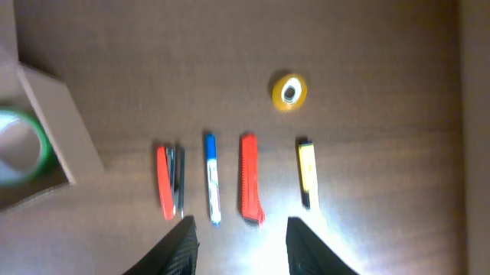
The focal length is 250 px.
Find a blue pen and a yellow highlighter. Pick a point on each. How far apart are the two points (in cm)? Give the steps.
Blue pen: at (215, 210), depth ≈ 38.8 cm
Yellow highlighter: at (305, 147), depth ≈ 41.6 cm
Gap in the image plane ≈ 17.6 cm
Depth gap = 41.6 − 38.8 = 2.8 cm
Straight-line distance = √(gap in the image plane² + depth gap²) = √(17.6² + 2.8²) = 17.8 cm
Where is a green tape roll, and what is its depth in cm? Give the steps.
Pixel: (26, 148)
Edge pixels: (27, 114), (27, 181)
Span in pixels = 181 − 114 = 67 px
Real span ≈ 9.3 cm
Distance from the camera = focal length × real span ÷ span in pixels = 250 × 9.3 ÷ 67 = 34.7 cm
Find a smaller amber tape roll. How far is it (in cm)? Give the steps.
Pixel: (289, 90)
Edge pixels: (272, 98), (306, 86)
Span in pixels = √((306 − 272)² + (98 − 86)²) = 36 px
Real span ≈ 6.1 cm
Distance from the camera = focal length × real span ÷ span in pixels = 250 × 6.1 ÷ 36 = 42.4 cm
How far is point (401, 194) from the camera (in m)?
0.48
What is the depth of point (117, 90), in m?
0.36
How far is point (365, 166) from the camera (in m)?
0.46
